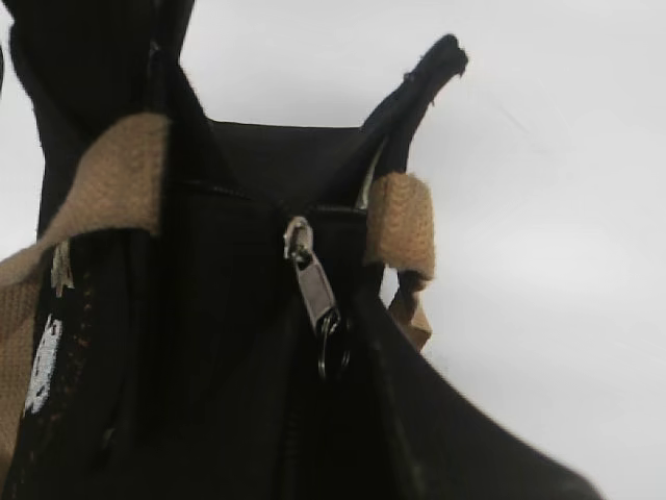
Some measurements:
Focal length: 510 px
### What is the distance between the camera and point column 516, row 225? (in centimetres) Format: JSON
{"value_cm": 35.2}

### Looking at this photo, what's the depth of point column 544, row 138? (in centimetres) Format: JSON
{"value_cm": 36.5}

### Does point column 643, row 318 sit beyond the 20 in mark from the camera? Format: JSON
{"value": false}

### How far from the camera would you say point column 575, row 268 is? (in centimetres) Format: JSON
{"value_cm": 35.1}

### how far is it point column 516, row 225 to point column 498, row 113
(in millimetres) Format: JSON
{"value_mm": 82}

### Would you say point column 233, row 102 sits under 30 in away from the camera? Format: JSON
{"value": true}

